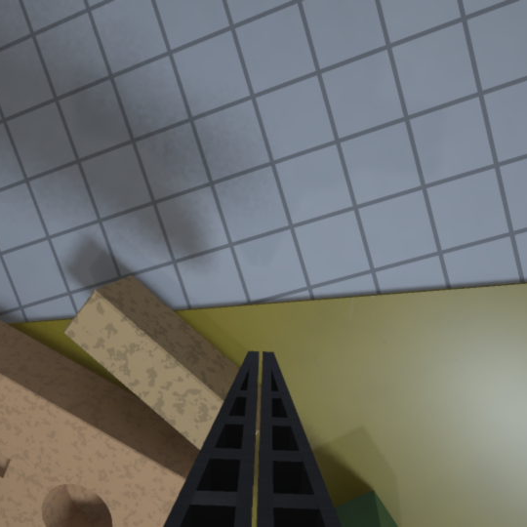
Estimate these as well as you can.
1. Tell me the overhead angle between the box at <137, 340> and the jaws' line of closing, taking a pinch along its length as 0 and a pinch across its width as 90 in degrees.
38°
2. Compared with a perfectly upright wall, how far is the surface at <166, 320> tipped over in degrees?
0°
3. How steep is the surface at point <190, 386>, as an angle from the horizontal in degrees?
0°
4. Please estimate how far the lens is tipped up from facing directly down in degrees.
13°
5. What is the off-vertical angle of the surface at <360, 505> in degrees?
0°
